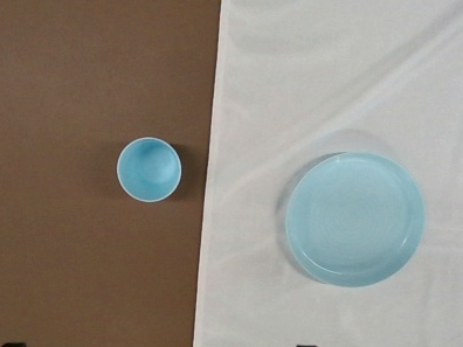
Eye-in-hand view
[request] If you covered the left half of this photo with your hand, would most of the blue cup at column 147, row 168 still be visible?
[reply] no
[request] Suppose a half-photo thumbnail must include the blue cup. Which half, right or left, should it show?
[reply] left
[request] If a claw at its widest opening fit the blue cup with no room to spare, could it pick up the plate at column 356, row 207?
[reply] no
